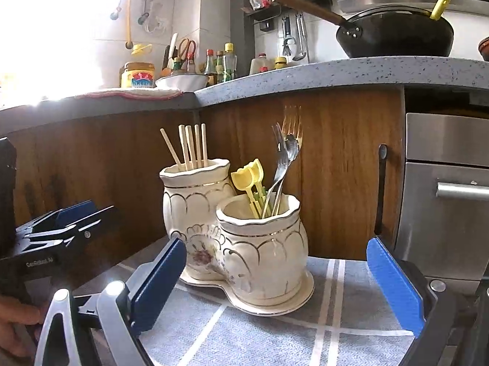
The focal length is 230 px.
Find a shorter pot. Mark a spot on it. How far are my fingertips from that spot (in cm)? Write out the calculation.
Where the fingertips would meet: pixel (276, 240), depth ≈ 12.9 cm
Shorter pot: pixel (263, 254), depth ≈ 18.0 cm
Forward = object depth − fingertip depth = 18.0 − 12.9 = 5.1 cm
Right of the fingertips ≈ -1.0 cm
Down from the fingertips ≈ 2.7 cm
Total distance = √(forward² + right² + down²) = √(5.1² + (-1.0)² + 2.7²) = 5.9 cm
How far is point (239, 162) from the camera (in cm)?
50.1
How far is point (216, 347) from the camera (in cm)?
16.6
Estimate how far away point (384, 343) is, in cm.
14.9
